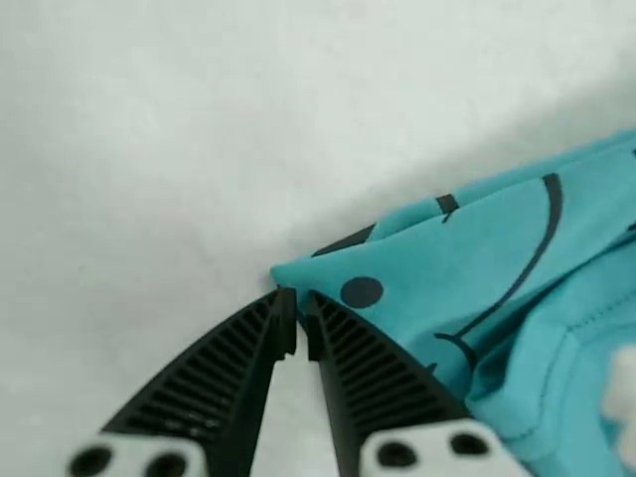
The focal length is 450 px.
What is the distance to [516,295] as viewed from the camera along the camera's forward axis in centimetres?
13.6

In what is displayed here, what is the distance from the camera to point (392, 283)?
13.5 cm

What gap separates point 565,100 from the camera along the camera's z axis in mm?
125

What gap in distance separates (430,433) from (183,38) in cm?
11.3

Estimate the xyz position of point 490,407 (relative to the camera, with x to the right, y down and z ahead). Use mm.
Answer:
(51, 50, 133)

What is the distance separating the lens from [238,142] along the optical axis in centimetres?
12.8

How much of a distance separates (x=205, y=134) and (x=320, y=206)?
0.127 feet

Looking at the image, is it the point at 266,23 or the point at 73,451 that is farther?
the point at 266,23

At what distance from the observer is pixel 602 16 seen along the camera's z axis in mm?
120

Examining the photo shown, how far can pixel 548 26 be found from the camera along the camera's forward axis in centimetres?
12.1

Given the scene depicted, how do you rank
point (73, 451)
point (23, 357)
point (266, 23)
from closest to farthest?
point (73, 451), point (266, 23), point (23, 357)

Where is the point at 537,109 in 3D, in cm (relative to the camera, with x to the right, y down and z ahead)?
(6.1, -3.6, 12.5)

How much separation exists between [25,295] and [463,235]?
0.14m

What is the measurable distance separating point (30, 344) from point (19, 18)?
0.324 ft

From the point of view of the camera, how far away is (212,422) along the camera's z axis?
0.273 feet

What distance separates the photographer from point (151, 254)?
0.14m

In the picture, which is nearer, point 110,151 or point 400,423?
point 400,423
